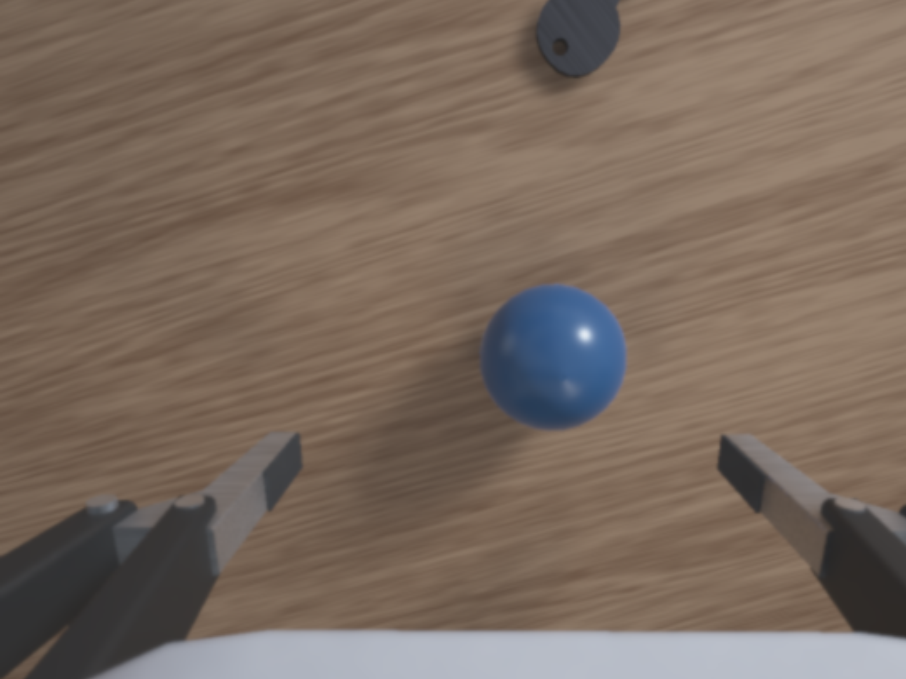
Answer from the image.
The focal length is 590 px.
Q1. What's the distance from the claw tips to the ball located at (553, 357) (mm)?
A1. 26mm in a straight line.

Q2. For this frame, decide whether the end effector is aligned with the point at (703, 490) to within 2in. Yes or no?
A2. No

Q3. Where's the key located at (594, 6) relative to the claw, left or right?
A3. Going by the photo, right.

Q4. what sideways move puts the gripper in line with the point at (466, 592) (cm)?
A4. About 1.2cm left, I think.

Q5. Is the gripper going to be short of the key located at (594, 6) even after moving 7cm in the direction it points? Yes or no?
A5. No

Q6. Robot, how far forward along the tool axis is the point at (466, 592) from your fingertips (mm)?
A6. 31mm in the pointing direction.

